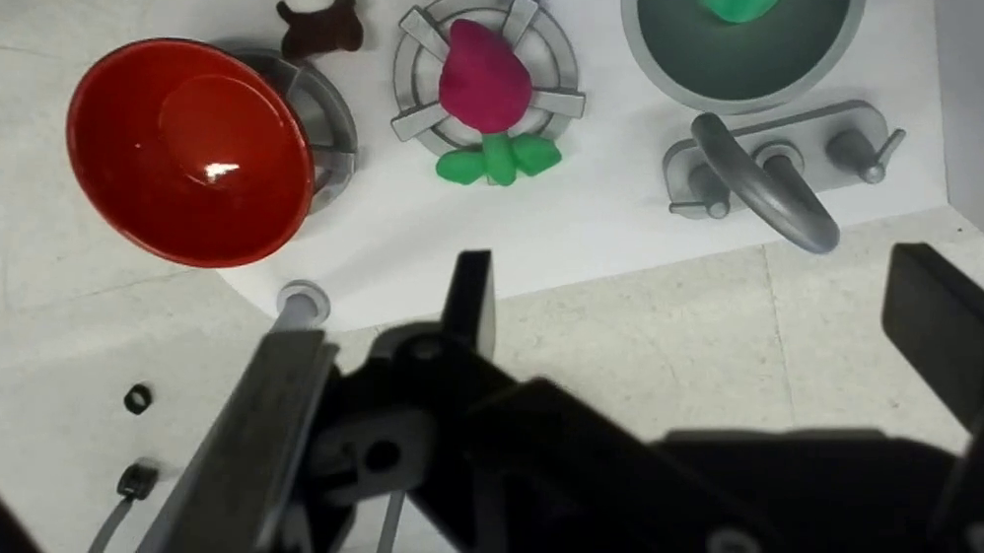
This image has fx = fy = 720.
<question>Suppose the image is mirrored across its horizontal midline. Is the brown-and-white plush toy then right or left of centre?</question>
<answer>left</answer>
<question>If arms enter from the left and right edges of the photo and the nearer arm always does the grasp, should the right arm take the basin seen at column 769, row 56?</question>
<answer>yes</answer>
